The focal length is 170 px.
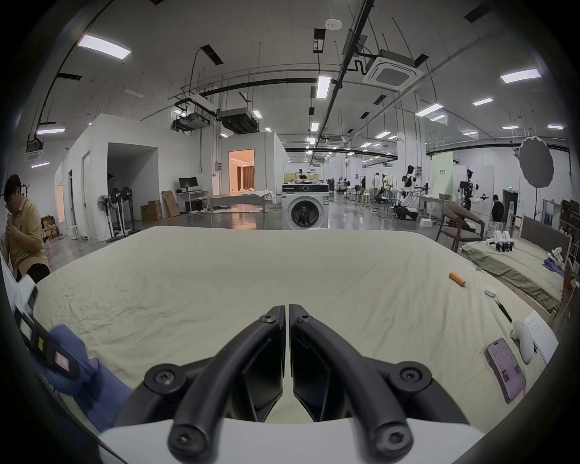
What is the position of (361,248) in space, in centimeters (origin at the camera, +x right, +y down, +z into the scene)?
(30.8, 6.9, 70.2)

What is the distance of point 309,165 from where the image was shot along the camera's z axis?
24.950 feet

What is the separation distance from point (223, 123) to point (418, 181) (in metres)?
7.62

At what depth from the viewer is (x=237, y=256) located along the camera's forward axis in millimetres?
644

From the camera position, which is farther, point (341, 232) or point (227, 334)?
point (341, 232)

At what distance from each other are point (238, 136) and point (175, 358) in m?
7.51

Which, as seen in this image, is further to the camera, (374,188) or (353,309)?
(374,188)

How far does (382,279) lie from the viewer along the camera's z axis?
18.04 inches

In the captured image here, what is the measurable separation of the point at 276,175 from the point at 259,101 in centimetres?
399.7

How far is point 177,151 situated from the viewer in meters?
4.73

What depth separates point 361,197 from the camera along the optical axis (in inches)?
290.55

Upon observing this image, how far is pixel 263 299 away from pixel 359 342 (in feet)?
0.79

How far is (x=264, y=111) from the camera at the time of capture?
7702 mm

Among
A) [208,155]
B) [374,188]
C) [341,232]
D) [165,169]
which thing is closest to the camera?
[341,232]

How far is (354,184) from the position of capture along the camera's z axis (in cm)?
752.7

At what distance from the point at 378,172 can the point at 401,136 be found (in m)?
2.24

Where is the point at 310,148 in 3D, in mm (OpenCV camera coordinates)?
(930, -3959, 7463)

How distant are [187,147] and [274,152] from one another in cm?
342.2

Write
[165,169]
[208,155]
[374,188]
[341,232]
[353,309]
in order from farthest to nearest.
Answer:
[374,188] → [208,155] → [165,169] → [341,232] → [353,309]

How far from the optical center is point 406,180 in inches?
153.24

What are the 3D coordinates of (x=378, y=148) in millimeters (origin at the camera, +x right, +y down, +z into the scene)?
(4441, -4247, 7272)

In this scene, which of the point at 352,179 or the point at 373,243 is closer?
the point at 373,243

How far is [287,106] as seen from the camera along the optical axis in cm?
732.9
